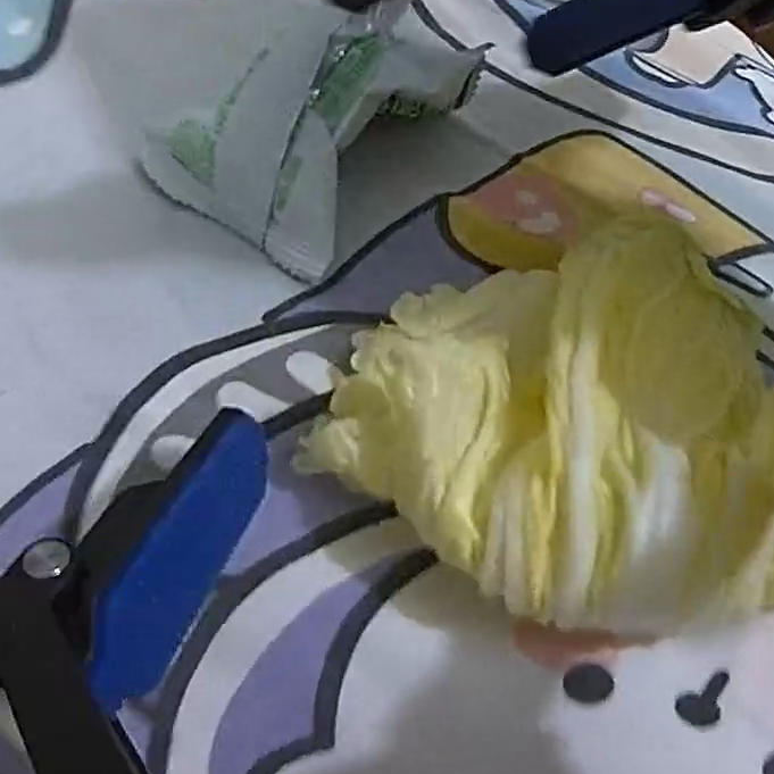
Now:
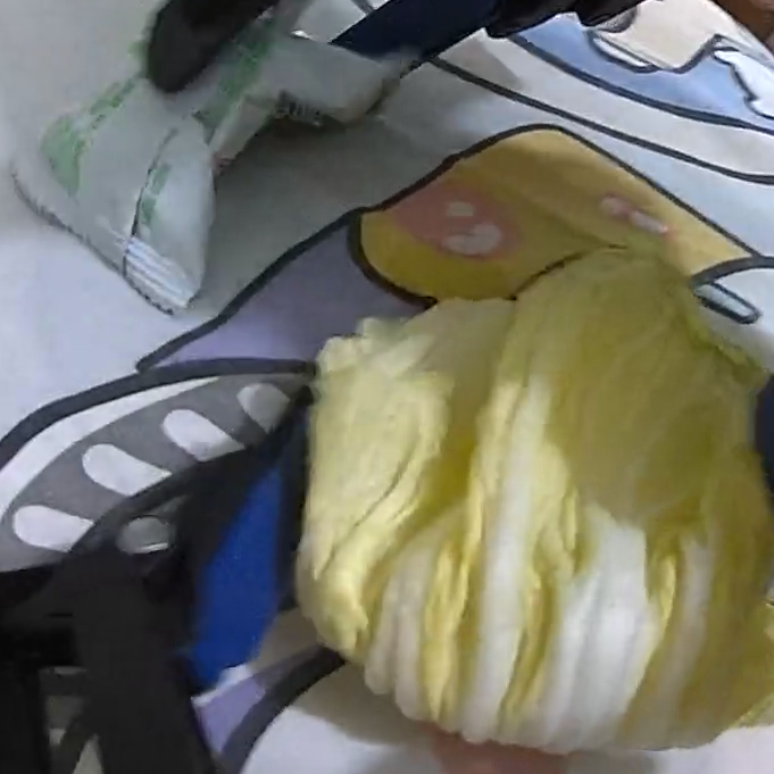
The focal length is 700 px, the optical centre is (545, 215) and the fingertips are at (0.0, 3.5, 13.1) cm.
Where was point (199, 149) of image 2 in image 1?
[324, 138]
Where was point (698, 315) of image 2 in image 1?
[714, 282]
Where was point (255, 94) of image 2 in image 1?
[372, 90]
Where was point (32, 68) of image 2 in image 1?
[140, 75]
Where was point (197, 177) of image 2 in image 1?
[324, 161]
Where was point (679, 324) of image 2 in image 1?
[690, 282]
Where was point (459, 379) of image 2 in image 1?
[512, 336]
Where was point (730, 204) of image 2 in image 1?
[748, 199]
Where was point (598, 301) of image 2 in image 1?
[621, 265]
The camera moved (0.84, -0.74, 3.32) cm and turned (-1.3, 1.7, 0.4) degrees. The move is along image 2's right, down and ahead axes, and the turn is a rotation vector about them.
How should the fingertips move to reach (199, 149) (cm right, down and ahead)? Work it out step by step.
Match in image 1: (324, 138)
Lens distortion: too large to triangulate
Depth by eye ≈ 11.5 cm
Right of the camera ≈ -6.3 cm
Down from the camera ≈ -1.2 cm
From the fingertips = (right, down, depth) - fingertips = (-6.3, -1.2, 11.5) - (0.0, 3.5, 13.1) = (-6.3, -4.7, -1.6) cm
Between the fingers? no
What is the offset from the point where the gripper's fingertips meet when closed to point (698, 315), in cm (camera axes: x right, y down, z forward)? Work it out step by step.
Match in image 1: (714, 282)
Lens distortion: small
Corrected for the turn = (714, 282) rotated by (1.3, -1.7, -0.4) degrees = (692, 265)
Parallax in y = 265 - 315 = -50 px
Pixels from centre = 265 - 215 = 50 px
Depth = (focal length · move down - pixels from centre · move ahead) / parallax = (700 · (-0.74) - 50 · 3.32) / (-50) = (-518 - 166) / (-50) = -684 / (-50) = 13.7 cm
Right of the camera = (x - centre x) · depth / focal length = (698 - 545) · 13.7 / 700 = 3.0 cm
Down from the camera = (y - centre y) · depth / focal length = (315 - 215) · 13.7 / 700 = 2.0 cm
From the fingertips = (right, down, depth) - fingertips = (3.0, 2.0, 13.7) - (0.0, 3.5, 13.1) = (3.0, -1.5, 0.6) cm
Between the fingers? maybe
